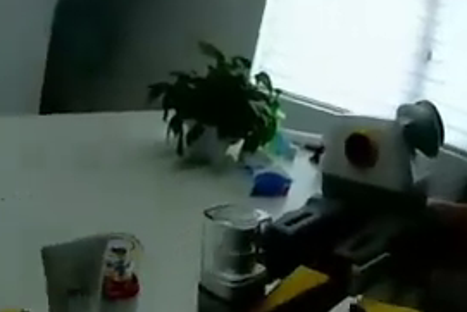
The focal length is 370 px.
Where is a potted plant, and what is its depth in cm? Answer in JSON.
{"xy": [224, 107], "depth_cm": 105.2}
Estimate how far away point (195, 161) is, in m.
1.131
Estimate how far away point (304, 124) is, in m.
2.453
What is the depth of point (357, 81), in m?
2.236
